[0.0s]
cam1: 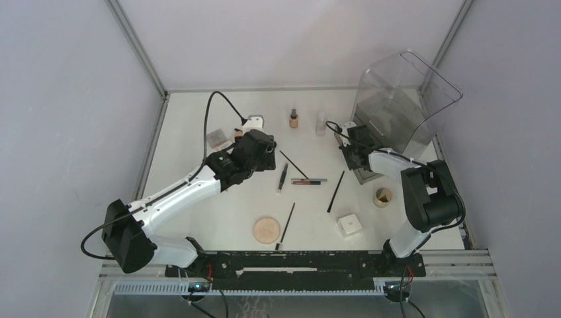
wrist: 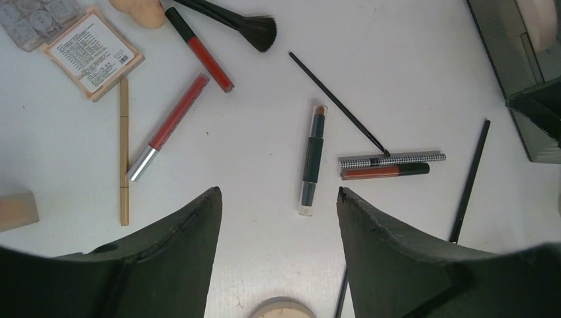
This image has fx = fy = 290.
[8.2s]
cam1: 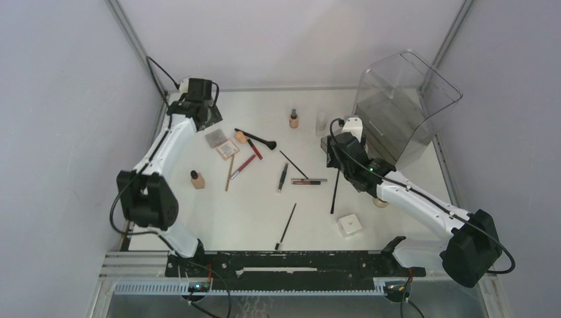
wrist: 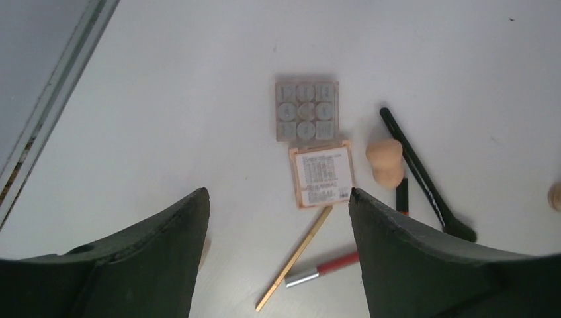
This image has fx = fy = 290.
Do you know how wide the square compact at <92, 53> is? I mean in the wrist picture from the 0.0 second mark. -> I'd say 71 mm.
